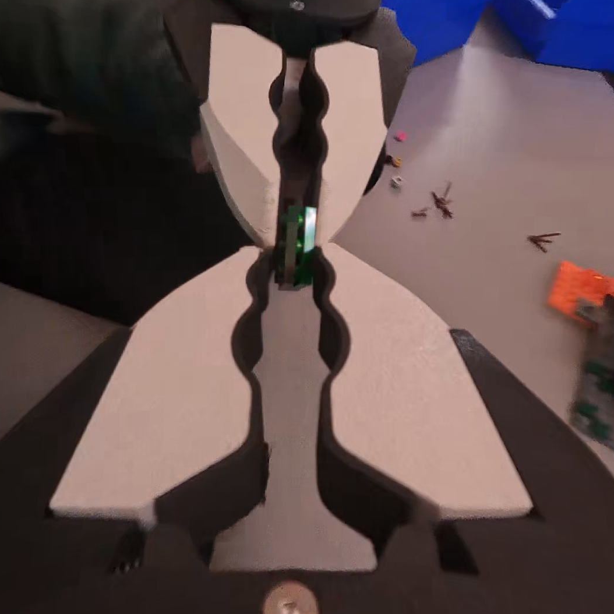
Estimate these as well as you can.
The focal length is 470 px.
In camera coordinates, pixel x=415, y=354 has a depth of 0.090 meters.
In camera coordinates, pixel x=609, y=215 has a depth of 0.396 meters.
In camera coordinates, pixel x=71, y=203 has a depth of 0.264 meters.
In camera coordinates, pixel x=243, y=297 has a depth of 0.104 meters.
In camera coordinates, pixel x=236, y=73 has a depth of 0.159 meters.
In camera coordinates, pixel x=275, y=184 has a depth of 0.143 meters.
